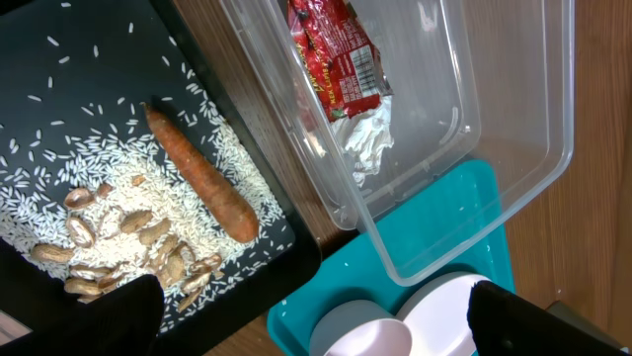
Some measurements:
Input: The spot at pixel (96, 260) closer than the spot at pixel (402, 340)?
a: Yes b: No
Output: a
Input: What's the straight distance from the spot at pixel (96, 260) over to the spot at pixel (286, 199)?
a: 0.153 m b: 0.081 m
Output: a
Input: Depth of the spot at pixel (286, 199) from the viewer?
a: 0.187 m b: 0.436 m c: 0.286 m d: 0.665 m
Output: c
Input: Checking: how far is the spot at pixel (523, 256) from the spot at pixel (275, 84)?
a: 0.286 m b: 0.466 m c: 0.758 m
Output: b
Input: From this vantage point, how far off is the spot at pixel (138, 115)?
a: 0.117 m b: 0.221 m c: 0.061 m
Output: b
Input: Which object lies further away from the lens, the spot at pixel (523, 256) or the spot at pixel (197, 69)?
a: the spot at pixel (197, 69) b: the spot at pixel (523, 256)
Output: b
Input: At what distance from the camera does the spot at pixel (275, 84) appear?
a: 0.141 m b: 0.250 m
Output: b
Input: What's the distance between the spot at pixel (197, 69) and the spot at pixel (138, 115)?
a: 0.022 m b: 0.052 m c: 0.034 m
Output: b
